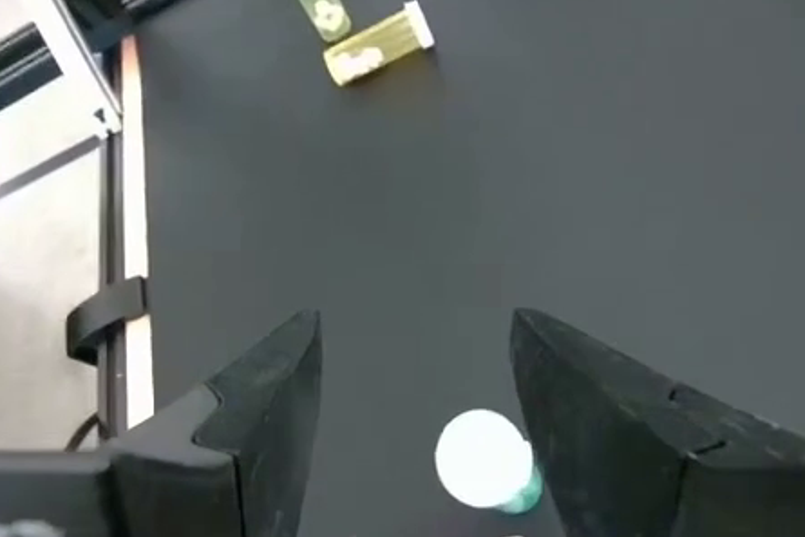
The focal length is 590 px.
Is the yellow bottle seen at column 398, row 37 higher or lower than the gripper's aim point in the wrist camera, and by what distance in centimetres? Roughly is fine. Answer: Around 4cm up, I think.
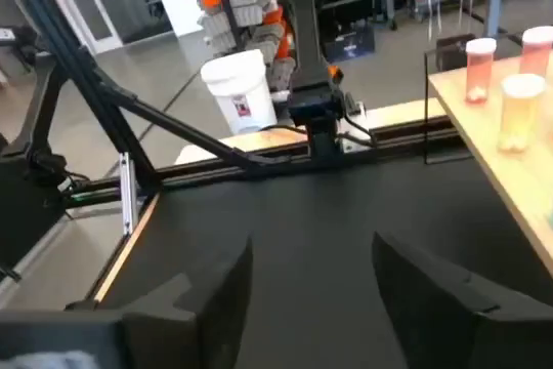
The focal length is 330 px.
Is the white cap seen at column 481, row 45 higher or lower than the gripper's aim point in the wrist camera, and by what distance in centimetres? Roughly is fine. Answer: Around 7cm up, I think.
